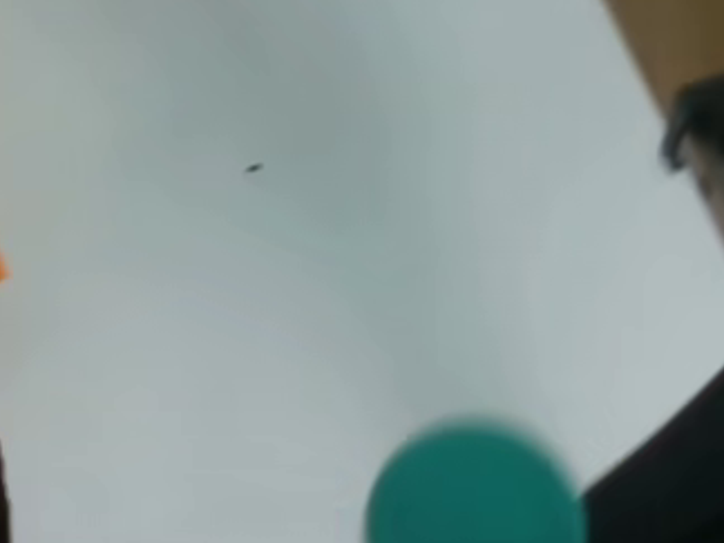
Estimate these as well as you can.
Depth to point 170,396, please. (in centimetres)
about 43.6 cm
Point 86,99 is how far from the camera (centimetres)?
about 45.2 cm
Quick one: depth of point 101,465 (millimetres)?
about 409 mm
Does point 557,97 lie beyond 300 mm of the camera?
yep
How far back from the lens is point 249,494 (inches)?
about 17.5 in
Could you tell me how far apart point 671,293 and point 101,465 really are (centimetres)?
about 34.8 cm
